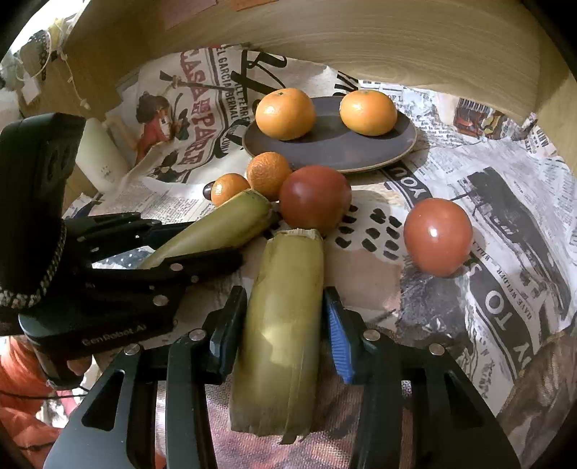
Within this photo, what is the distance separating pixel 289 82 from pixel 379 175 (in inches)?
8.58

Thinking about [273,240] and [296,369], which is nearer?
[296,369]

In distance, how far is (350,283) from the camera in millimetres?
126

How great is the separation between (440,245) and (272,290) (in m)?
0.090

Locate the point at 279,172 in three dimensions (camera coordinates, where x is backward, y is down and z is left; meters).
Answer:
(-0.149, -0.045, 0.002)

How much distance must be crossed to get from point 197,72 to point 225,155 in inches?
6.21

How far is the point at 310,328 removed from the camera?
90mm

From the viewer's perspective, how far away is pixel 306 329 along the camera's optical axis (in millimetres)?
89

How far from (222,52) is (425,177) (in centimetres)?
30.5

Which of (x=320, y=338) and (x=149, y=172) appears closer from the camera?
(x=320, y=338)

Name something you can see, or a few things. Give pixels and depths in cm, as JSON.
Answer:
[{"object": "big dark-red tomato", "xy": [315, 198], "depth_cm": 12.6}]

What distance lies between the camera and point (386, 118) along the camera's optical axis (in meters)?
0.183

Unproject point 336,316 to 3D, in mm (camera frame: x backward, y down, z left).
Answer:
(-89, 33, -23)

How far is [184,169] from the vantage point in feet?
0.873

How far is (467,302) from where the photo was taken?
3.74 inches

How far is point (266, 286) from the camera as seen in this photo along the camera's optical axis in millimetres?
102

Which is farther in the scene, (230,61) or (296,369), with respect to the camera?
(230,61)

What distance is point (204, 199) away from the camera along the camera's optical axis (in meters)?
0.213
